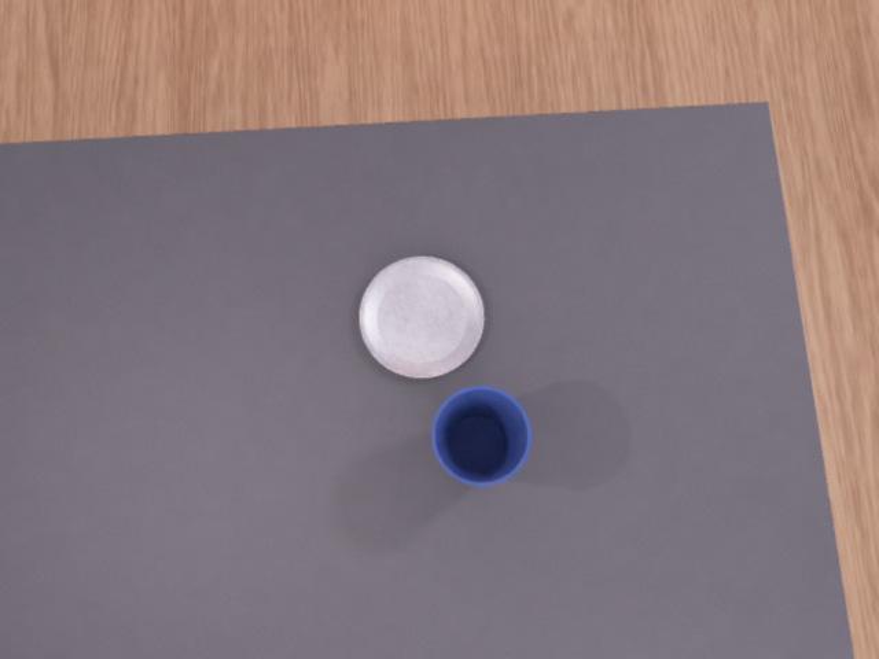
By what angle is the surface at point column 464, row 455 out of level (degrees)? Approx. 0 deg.
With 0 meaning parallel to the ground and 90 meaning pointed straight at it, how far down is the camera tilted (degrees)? Approx. 78 deg.
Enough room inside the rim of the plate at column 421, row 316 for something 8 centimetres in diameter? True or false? True.
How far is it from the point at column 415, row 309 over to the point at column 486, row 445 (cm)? Approx. 16 centimetres.
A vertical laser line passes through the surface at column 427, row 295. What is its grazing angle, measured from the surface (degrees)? Approx. 90 deg.
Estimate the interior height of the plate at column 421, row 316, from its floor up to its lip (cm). Approx. 1 centimetre.
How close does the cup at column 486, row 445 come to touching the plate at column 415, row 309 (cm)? Approx. 5 centimetres.
